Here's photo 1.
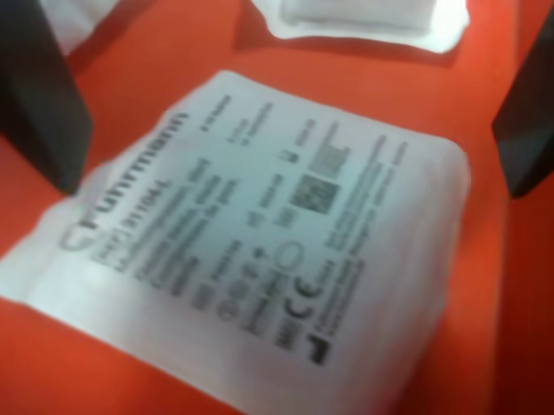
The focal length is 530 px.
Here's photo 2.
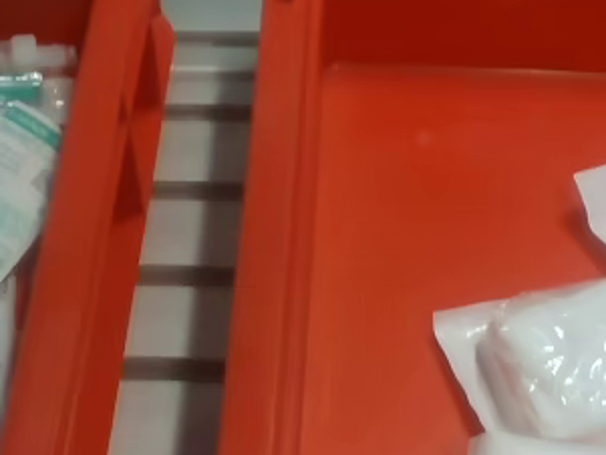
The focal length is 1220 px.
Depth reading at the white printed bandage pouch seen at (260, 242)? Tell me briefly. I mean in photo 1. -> About 0.101 m from the camera.
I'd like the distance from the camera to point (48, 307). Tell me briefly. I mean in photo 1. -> Depth: 0.096 m.
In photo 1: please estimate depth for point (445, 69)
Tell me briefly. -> Its depth is about 0.176 m.
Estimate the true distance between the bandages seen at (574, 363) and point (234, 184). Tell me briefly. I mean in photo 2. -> Roughly 0.150 m in a straight line.
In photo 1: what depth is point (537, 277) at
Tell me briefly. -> It's about 0.128 m away.
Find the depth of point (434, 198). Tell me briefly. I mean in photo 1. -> Depth: 0.108 m.
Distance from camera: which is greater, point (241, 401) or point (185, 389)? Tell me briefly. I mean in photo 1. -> Point (185, 389) is further away.
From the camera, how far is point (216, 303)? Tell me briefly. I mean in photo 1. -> 0.093 m.
